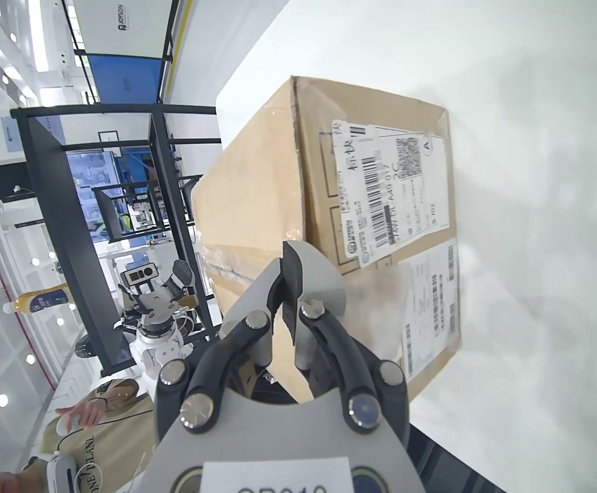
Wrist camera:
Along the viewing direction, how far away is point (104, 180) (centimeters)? 301.1 cm
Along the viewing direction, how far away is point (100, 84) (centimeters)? 257.2 cm
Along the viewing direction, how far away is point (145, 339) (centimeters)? 45.1 cm
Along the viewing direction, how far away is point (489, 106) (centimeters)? 15.6 cm
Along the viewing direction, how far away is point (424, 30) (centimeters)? 17.6 cm
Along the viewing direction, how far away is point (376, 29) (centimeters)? 21.2 cm
